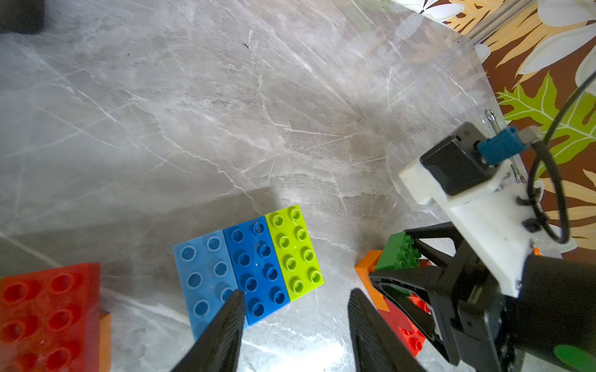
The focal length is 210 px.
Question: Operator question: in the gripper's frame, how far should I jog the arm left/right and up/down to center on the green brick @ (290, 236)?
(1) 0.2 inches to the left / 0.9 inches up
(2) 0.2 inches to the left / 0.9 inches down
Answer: 2

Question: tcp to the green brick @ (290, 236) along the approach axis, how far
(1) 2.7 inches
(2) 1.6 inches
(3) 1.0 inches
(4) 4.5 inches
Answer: 1

